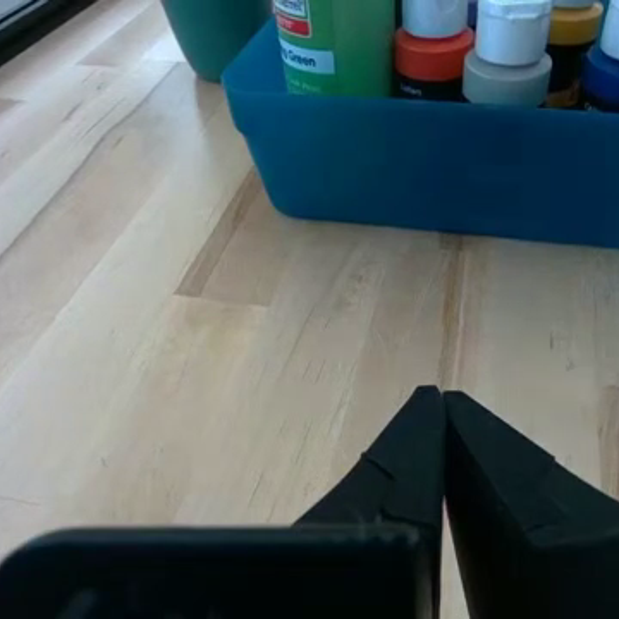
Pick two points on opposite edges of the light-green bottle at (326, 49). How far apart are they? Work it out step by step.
True size: about 4.6 cm
Opposite edges: (281, 49), (392, 49)
Size in the image = 392 - 281 = 111 px
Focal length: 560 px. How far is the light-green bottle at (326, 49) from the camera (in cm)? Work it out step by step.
Distance = focal length * true size / size in the image = 560 * 4.6 / 111 = 23.2 cm
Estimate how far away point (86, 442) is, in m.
0.195
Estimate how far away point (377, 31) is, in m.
0.222
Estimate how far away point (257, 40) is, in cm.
24.4
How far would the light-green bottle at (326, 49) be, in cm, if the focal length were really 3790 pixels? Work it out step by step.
Distance = focal length * true size / size in the image = 3790 * 4.6 / 111 = 157.1 cm
